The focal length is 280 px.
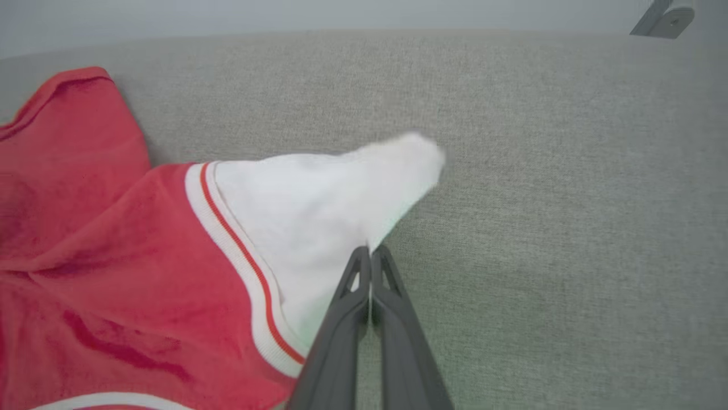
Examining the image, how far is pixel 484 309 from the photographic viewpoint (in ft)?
0.531

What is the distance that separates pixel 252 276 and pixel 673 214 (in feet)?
0.865

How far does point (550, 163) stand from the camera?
7.52 inches

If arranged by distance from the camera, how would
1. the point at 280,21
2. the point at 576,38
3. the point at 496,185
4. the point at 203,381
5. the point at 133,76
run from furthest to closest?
the point at 280,21 > the point at 133,76 > the point at 576,38 > the point at 496,185 > the point at 203,381

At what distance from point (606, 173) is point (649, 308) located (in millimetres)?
86

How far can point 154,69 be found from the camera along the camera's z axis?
0.286 meters

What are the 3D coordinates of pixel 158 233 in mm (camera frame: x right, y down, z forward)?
(-125, 19, 169)

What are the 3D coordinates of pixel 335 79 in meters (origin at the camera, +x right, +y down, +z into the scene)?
(-0.023, -0.106, 0.241)

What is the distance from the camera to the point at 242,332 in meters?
0.148

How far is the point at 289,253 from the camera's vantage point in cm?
15.2

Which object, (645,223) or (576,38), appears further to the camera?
(576,38)

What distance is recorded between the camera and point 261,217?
15.9 centimetres

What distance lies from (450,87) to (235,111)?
18.2 centimetres

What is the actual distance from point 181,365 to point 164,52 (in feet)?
1.028

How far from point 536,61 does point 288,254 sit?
0.244 m

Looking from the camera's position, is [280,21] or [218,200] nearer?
[218,200]

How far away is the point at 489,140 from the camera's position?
20.1cm

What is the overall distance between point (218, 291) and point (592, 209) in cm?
23.5

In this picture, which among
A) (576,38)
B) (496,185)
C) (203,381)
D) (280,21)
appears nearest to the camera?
(203,381)

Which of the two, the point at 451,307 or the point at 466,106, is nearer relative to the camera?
the point at 451,307

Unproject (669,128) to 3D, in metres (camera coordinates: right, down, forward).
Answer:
(0.225, -0.054, 0.195)

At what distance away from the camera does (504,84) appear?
219 millimetres

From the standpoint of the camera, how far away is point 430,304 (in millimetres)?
166
